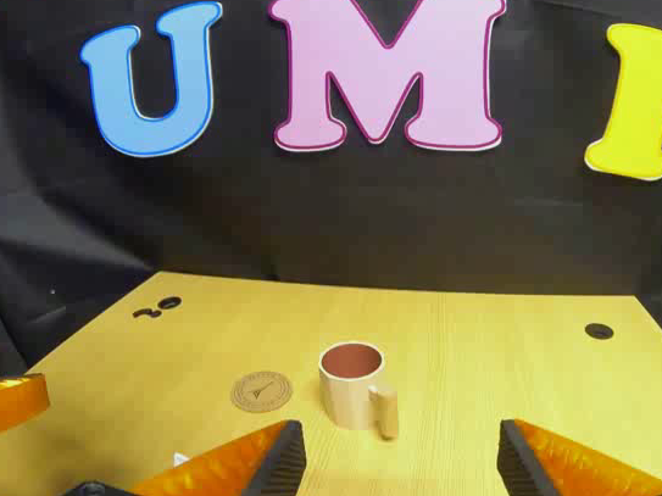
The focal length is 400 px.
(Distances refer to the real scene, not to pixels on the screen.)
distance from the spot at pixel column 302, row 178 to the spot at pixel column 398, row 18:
33 cm
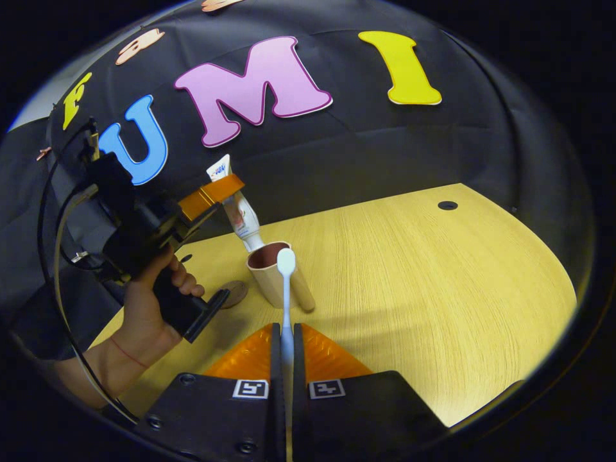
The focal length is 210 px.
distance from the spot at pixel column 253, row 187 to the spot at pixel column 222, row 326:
43 cm
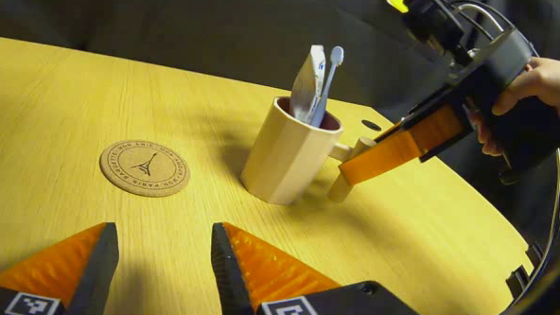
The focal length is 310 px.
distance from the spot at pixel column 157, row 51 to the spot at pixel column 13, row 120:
34 cm
